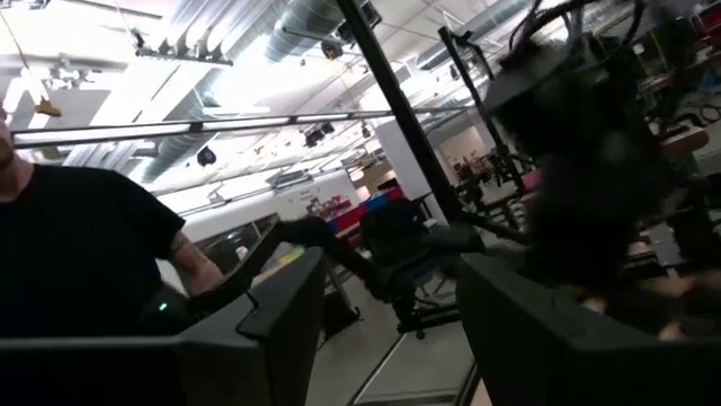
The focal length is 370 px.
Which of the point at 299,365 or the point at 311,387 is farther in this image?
the point at 311,387

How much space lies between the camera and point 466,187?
2081mm

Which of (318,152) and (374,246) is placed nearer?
(374,246)

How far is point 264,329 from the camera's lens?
0.060 m

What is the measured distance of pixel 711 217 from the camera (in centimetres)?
59.0

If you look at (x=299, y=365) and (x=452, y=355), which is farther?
(x=452, y=355)

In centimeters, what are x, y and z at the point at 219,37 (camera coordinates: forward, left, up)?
(259.3, 99.5, 115.8)

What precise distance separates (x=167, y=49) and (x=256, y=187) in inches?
116.64

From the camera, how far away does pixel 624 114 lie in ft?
0.778

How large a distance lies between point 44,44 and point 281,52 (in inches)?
64.42

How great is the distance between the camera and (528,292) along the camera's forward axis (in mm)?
75

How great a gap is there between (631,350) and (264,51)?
3.401m

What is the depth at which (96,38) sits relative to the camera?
263.4cm

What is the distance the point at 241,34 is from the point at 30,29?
129.9 centimetres

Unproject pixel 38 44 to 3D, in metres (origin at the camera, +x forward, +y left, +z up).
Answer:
(2.465, 2.170, 1.056)

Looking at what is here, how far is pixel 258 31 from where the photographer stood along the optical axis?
110.60 inches

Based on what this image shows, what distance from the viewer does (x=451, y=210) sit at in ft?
2.606
